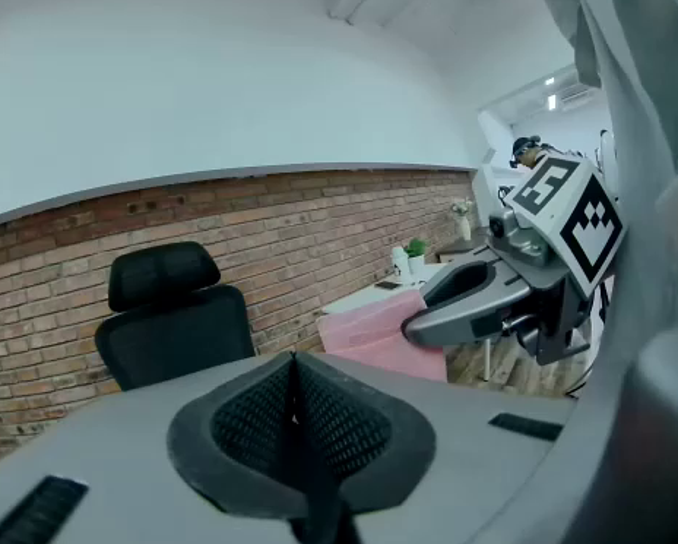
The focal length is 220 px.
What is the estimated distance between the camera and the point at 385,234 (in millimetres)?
1674

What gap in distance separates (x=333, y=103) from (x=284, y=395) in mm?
1630

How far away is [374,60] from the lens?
5.122 ft

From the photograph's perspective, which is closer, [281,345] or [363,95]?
[281,345]

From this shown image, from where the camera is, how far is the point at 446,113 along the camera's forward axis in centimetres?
238.6

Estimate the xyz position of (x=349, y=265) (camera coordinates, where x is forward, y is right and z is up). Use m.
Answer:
(1.425, 0.072, 0.042)

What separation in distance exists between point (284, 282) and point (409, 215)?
4.383 ft

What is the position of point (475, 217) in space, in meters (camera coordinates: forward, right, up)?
(3.037, 2.037, 0.743)

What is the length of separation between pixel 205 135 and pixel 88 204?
644mm

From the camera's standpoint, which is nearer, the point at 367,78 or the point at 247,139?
the point at 247,139

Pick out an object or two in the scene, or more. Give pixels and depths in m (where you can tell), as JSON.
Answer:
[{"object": "chair", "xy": [174, 322], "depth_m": 0.711}, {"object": "cloth", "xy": [379, 340]}]

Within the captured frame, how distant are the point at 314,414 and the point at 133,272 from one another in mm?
823

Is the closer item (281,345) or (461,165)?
(281,345)

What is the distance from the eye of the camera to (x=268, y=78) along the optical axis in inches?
36.53

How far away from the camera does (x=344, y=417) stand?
3.06 inches

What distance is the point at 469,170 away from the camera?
2.83m

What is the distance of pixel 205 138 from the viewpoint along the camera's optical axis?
2.449ft

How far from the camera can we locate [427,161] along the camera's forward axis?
1.92m
